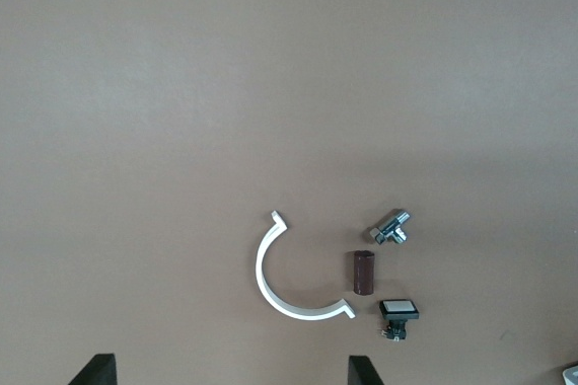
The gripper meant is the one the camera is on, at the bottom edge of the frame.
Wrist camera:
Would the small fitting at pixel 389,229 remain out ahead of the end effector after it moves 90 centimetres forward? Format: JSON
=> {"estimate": false}
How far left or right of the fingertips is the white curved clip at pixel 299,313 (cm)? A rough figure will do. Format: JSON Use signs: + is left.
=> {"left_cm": -7}
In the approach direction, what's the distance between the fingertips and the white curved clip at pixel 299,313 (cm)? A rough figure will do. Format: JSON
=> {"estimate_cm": 43}
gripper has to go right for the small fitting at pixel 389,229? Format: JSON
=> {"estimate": true}
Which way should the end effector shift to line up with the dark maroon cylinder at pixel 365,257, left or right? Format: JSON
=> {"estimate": "right"}
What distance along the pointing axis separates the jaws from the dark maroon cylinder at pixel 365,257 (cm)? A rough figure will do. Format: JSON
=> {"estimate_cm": 40}
